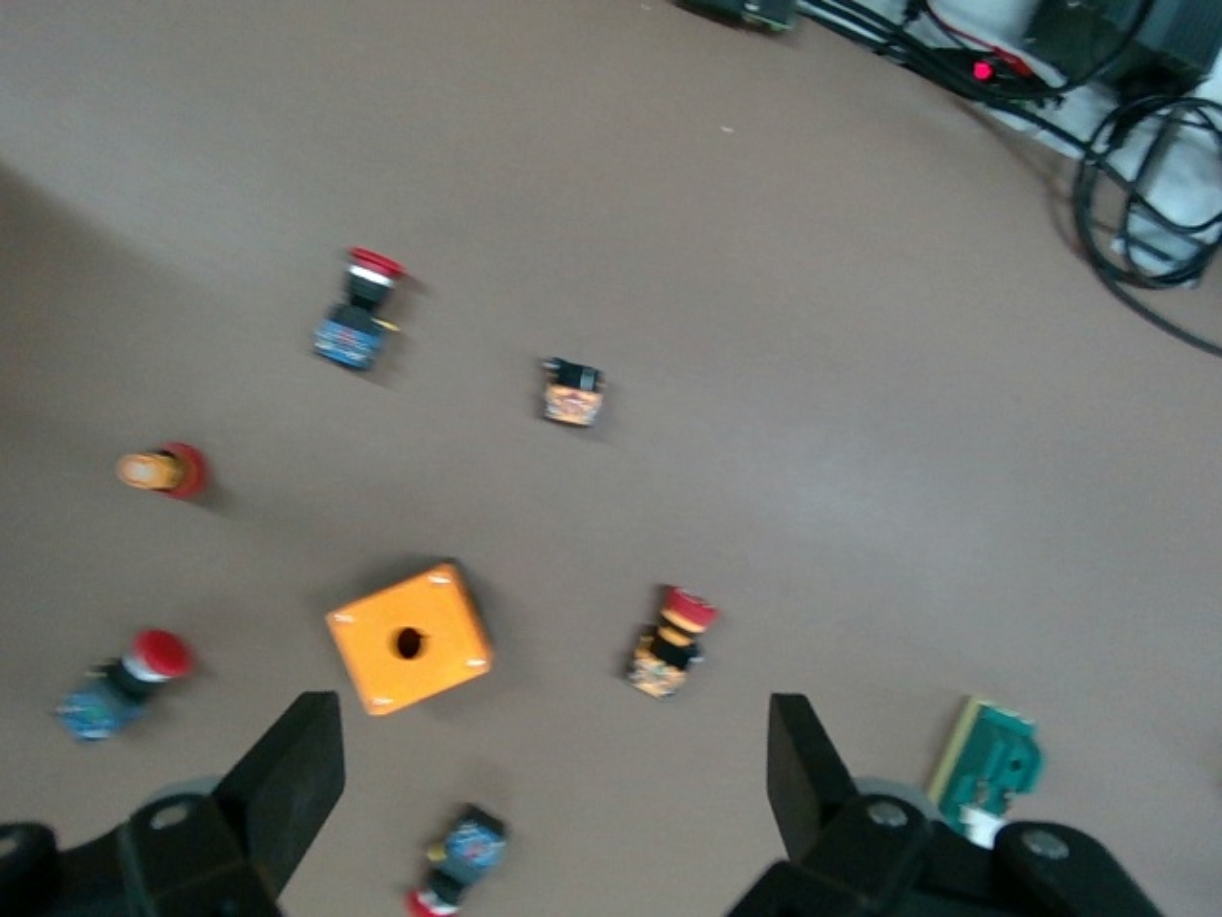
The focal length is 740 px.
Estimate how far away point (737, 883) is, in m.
0.553
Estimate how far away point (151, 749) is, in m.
0.516
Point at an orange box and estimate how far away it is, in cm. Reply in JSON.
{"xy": [413, 640], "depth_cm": 48.1}
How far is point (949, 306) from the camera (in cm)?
55.4
